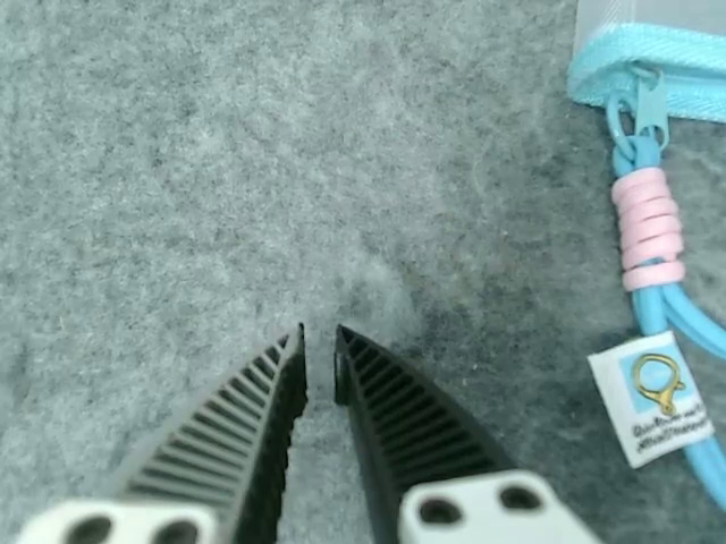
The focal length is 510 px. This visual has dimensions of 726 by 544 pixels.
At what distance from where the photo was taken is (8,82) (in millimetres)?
162

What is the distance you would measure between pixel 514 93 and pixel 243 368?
10.8 cm

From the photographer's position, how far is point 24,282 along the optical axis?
149 mm

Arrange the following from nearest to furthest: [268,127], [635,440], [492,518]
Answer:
[492,518] → [635,440] → [268,127]

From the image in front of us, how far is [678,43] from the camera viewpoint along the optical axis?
12.8cm

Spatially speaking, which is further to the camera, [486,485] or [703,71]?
[703,71]

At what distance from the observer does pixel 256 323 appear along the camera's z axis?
14.2 cm

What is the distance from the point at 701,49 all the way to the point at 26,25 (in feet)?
0.654

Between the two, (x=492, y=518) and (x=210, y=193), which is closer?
(x=492, y=518)

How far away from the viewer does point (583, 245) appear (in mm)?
139

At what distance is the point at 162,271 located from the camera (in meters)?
0.147

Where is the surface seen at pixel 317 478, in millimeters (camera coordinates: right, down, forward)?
(-12, 53, 134)

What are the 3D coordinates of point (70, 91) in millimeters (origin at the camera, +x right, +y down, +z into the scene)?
(-90, -57, 160)

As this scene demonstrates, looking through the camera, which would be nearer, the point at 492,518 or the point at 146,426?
the point at 492,518

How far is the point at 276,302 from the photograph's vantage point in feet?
0.468

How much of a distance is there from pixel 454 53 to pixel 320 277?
7.8cm

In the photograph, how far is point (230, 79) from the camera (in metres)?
0.156

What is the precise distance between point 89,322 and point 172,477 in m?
0.081

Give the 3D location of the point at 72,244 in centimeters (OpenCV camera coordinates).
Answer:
(-8.5, -0.9, 15.0)

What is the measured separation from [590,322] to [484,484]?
77mm

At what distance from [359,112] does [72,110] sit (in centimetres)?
8.9

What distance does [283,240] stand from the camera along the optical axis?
14.6 cm

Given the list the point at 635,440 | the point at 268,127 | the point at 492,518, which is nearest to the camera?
the point at 492,518
